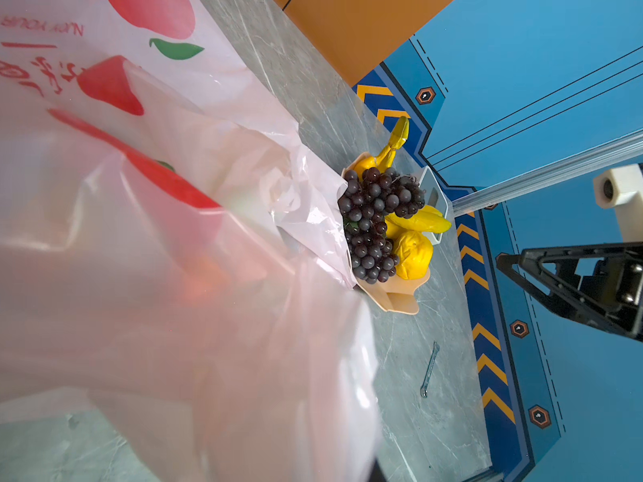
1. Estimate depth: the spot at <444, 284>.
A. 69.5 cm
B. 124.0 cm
A.
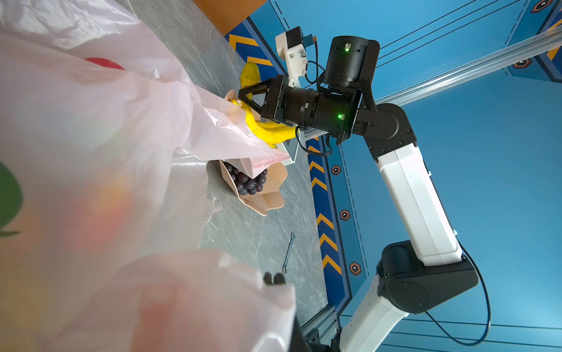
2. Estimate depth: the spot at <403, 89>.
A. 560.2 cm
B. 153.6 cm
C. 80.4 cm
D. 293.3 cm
C.
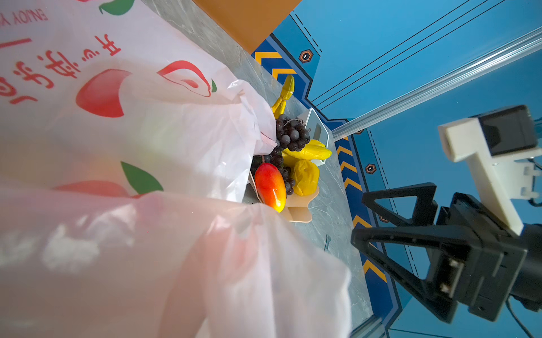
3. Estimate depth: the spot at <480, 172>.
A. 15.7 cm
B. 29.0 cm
A.
